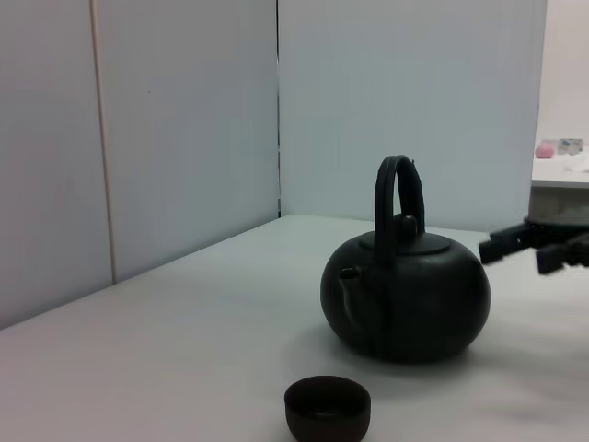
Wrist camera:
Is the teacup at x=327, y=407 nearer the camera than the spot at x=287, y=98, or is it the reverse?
the teacup at x=327, y=407
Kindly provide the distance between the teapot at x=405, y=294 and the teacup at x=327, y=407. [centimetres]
approx. 9.7cm
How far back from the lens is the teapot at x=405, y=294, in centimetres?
approx. 39.8cm
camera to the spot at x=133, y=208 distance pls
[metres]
approx. 0.649m
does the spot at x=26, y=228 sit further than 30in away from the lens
no
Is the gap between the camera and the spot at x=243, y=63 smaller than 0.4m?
no
